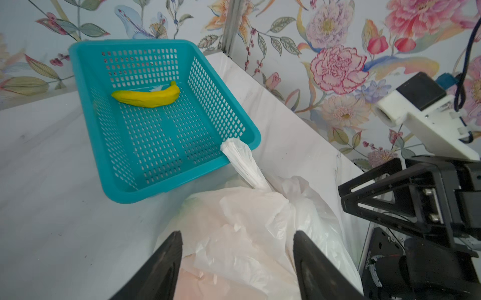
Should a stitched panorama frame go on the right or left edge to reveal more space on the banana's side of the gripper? Left.
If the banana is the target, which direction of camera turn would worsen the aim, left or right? Right.
